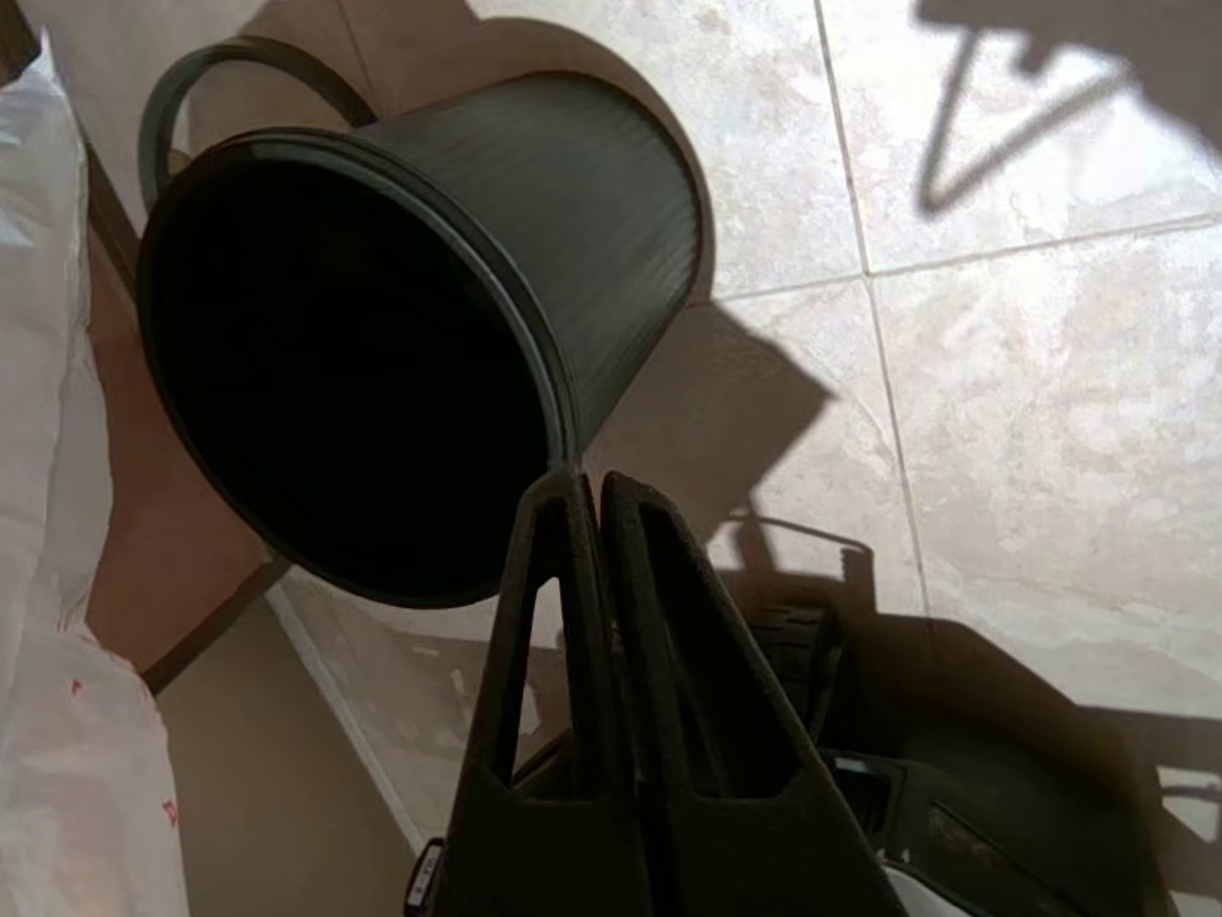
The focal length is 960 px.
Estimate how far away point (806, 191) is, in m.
0.591
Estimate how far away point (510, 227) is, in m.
0.417
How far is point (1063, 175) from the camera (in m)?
0.524
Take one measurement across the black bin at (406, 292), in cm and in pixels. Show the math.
Actual size ≈ 22.0 cm
Edges: (199, 157), (602, 420)
Size in pixels = √((602 − 199)² + (420 − 157)²) = 481 px
